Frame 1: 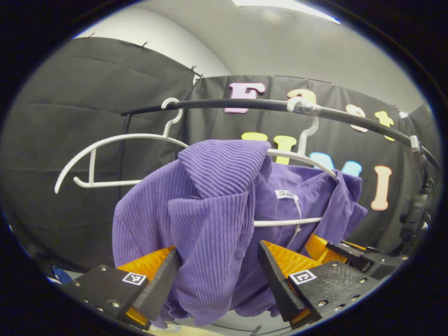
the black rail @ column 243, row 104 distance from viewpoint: 0.227 meters
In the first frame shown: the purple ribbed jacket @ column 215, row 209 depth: 0.104 meters
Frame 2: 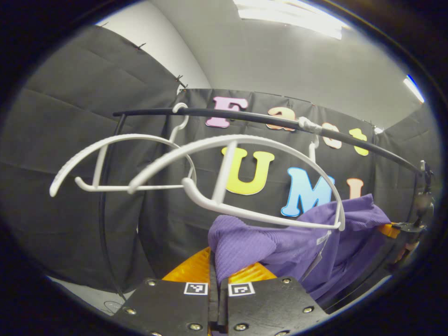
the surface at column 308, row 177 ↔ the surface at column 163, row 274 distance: 1.328 meters
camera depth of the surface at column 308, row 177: 0.851 meters
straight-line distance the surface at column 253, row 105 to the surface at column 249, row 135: 0.322 meters
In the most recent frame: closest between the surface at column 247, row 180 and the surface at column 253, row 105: the surface at column 247, row 180
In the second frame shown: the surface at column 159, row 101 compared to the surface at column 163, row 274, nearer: the surface at column 163, row 274
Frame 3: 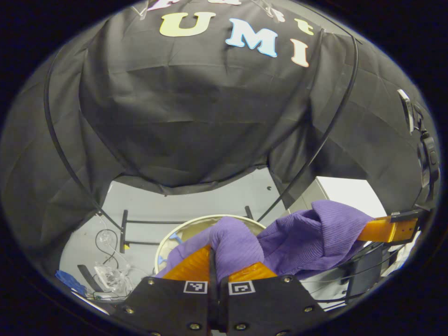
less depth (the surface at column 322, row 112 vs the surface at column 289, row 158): the surface at column 322, row 112
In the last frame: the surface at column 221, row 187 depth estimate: 1.256 meters
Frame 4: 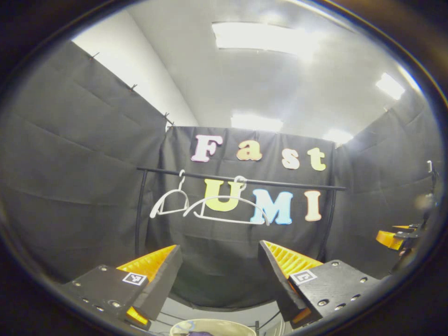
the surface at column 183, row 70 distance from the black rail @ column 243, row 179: 2.417 meters
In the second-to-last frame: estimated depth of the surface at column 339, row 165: 0.884 meters
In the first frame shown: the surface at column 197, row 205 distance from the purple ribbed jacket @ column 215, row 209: 0.014 meters
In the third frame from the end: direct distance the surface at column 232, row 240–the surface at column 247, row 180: 0.839 meters
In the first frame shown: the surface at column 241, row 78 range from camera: 1.058 meters
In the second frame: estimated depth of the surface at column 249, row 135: 1.027 meters
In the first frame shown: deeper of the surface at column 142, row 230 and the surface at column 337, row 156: the surface at column 337, row 156
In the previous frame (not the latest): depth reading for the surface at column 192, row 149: 1.018 meters
